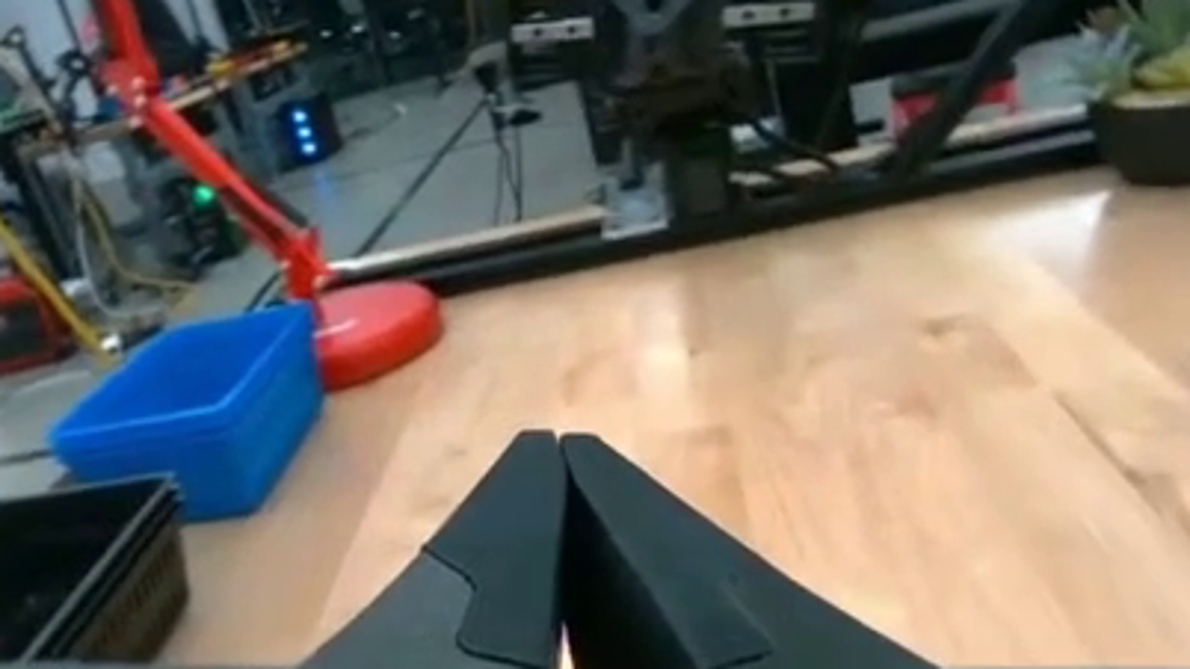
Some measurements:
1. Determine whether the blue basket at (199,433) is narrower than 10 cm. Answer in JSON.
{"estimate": false}
